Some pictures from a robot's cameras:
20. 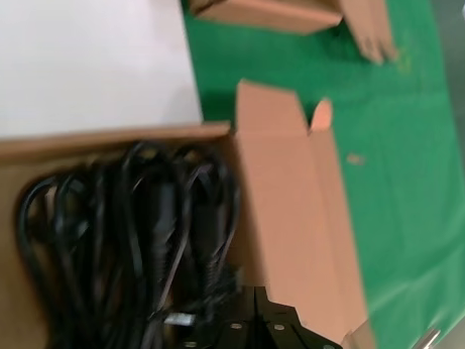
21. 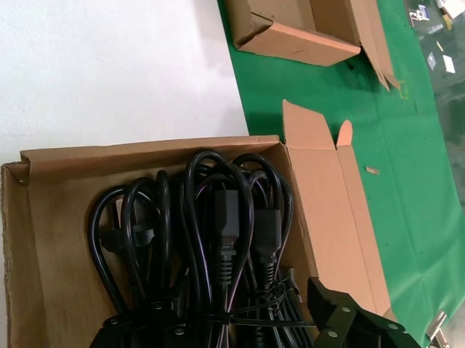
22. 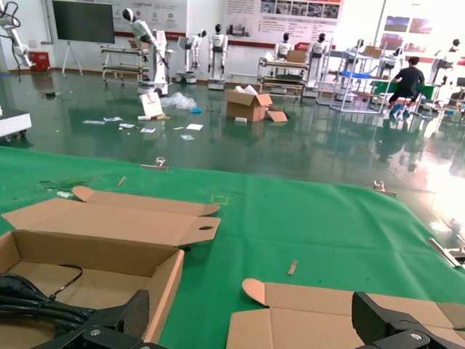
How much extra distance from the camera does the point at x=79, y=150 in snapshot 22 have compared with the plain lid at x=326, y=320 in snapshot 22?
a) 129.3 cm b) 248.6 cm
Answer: b
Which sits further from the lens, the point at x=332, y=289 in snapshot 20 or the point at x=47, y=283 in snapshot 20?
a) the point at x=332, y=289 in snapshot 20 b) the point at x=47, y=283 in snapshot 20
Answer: a
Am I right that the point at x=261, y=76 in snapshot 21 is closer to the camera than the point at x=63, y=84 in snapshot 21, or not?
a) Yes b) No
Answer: b
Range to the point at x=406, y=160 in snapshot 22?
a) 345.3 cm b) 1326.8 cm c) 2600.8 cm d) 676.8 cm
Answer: a
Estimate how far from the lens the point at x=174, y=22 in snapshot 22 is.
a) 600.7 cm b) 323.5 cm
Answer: a
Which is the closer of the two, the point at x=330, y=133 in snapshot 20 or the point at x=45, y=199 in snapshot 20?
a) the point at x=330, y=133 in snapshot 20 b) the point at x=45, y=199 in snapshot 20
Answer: b
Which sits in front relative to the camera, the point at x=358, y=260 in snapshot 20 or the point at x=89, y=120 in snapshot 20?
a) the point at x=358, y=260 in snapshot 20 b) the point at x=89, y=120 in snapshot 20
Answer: b
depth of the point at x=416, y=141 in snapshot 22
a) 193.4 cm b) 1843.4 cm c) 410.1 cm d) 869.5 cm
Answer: c
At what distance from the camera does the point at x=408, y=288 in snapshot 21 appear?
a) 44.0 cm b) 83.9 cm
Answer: a
